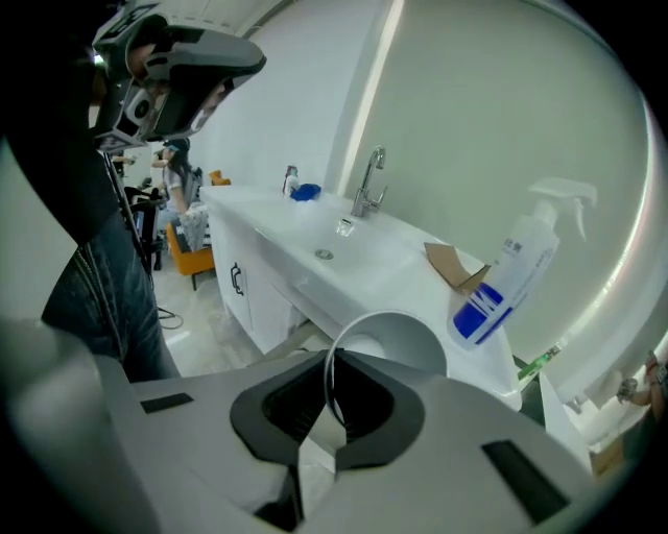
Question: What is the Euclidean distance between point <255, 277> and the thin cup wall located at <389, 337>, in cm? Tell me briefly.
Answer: Point <255, 277> and the thin cup wall located at <389, 337> sit about 41.1 cm from each other.

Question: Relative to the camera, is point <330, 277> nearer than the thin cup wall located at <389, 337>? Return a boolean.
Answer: false

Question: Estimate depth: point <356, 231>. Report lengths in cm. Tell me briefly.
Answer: The estimated depth of point <356, 231> from the camera is 53.5 cm.

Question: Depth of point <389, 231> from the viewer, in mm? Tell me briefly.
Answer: Relative to the camera, point <389, 231> sits at a depth of 550 mm.

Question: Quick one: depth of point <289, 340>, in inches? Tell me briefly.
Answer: Point <289, 340> has a depth from the camera of 13.3 in.

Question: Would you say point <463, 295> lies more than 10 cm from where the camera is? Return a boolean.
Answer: true

